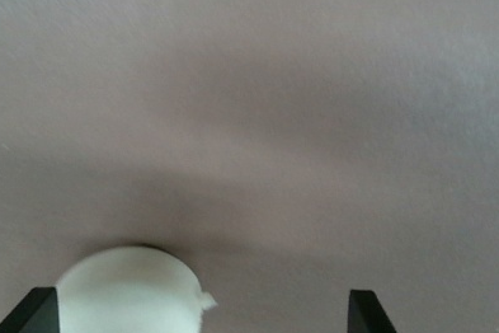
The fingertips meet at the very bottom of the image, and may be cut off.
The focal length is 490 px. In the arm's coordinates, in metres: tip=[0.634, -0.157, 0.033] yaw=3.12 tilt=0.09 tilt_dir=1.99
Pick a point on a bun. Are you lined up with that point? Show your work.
Bun: pixel (128, 324)
Spot straight below the gripper: (204, 287)
Error right in the image ≈ -0.025 m
Error up in the image ≈ -0.005 m
Image right, in the arm's axes = (cos(yaw), sin(yaw)) = (cos(3.12), sin(3.12)) = (-1.000, 0.022)
Image up, in the arm's axes = (-sin(yaw), cos(yaw)) = (-0.022, -1.000)
Move = error right × image right + error up × image up = -0.025 × (-1.000, 0.022) + (-0.005) × (-0.022, -1.000) = (0.025, 0.004) m
Target = tip + move = (0.634, -0.157) + (0.025, 0.004) = (0.659, -0.153) m
Distance to move = √(0.025² + 0.004²) = 0.025 m
Lined up (within 0.02 m)? 0.025 ≥ 0.02, so no
